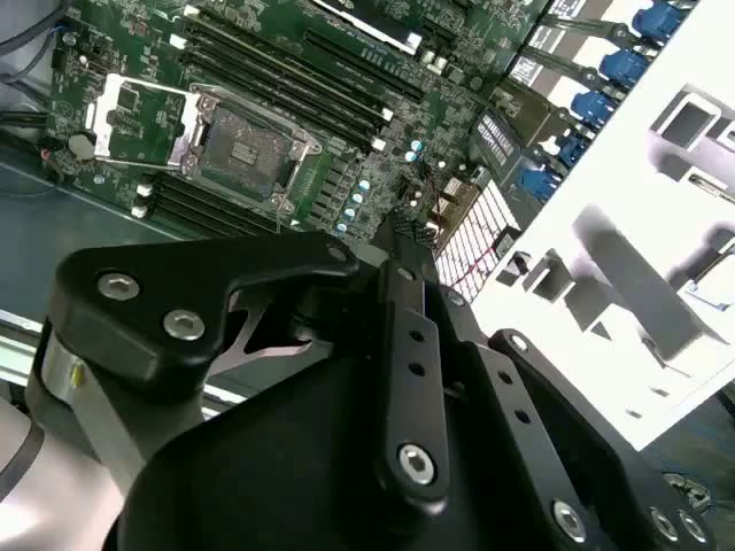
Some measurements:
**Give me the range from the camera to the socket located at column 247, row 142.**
0.340 m

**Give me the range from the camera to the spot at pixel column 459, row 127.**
0.332 m

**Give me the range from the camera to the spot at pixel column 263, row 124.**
0.333 m

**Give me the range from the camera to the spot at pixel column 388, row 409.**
0.070 m

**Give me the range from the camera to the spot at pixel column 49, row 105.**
0.334 m

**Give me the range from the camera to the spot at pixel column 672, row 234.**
0.385 m

